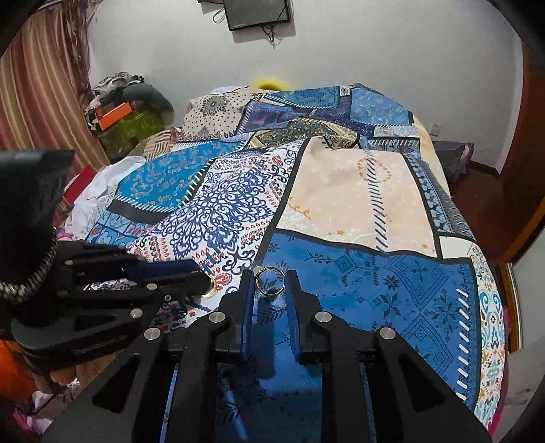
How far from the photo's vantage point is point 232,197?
0.222m

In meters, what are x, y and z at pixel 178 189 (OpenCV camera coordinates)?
(-0.145, -0.059, 0.326)

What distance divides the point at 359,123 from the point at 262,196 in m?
0.451

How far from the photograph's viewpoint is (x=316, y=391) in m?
0.087

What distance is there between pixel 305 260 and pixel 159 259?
0.140 m

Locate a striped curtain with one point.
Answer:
[37,102]

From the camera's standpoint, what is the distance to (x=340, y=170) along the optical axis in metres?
0.259

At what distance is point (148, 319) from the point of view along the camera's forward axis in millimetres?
94

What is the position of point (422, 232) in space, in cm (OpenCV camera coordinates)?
(16.4, 0.8, 17.5)

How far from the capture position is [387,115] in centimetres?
49.6

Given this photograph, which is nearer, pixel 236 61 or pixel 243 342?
pixel 243 342

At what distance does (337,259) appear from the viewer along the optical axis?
0.541ft

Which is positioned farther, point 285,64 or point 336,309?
point 285,64

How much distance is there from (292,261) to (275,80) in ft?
4.793

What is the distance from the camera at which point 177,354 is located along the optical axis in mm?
63

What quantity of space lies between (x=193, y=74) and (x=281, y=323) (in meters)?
1.748

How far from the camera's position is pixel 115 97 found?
1.079 metres

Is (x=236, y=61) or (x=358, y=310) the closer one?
(x=358, y=310)

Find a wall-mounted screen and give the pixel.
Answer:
[258,13]
